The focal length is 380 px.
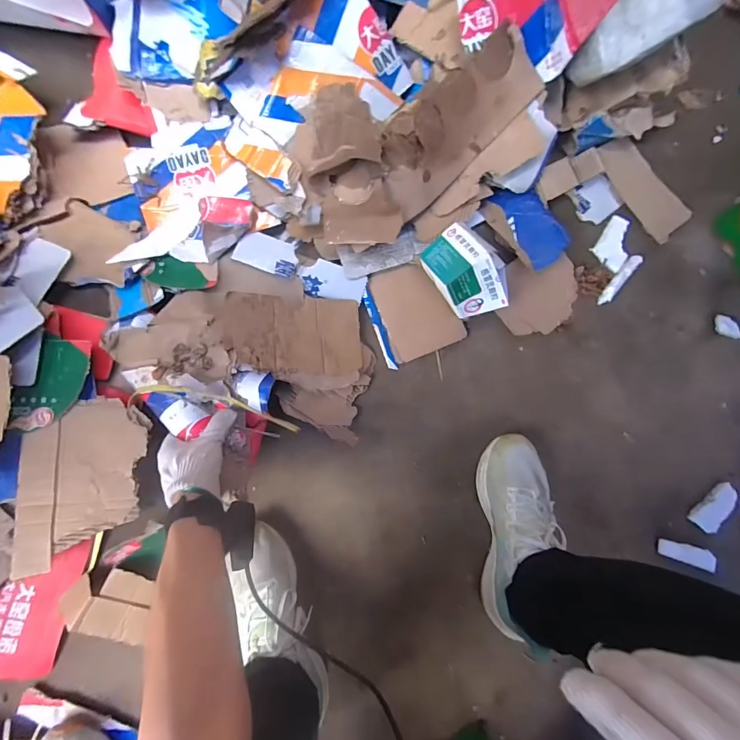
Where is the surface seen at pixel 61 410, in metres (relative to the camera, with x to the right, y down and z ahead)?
(-0.441, 0.057, 0.549)

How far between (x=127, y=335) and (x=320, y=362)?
0.893ft

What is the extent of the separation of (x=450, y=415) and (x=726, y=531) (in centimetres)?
51.0

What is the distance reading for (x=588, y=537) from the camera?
2.063ft

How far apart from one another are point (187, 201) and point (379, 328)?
363mm

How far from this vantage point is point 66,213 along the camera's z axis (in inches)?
23.17

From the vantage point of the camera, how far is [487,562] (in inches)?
24.11

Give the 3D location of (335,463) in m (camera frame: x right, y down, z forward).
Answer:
(-0.055, 0.149, 0.613)

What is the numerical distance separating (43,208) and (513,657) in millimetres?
978

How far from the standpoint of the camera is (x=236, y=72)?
55.7 centimetres

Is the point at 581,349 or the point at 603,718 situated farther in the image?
the point at 581,349

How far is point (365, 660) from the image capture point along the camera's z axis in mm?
588

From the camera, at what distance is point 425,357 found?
0.642 meters

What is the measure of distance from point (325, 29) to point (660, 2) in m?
0.481

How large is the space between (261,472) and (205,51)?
2.142 ft

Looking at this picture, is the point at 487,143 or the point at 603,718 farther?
the point at 487,143

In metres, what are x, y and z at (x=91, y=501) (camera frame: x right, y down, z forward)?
(-0.383, 0.181, 0.528)

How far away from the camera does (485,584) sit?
0.605 m

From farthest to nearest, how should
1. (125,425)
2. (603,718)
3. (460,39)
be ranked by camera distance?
(460,39) → (125,425) → (603,718)

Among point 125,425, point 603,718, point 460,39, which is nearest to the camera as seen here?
point 603,718

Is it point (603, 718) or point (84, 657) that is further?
point (84, 657)

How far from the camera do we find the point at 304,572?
597 mm

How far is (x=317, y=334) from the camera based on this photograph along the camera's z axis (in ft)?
1.973
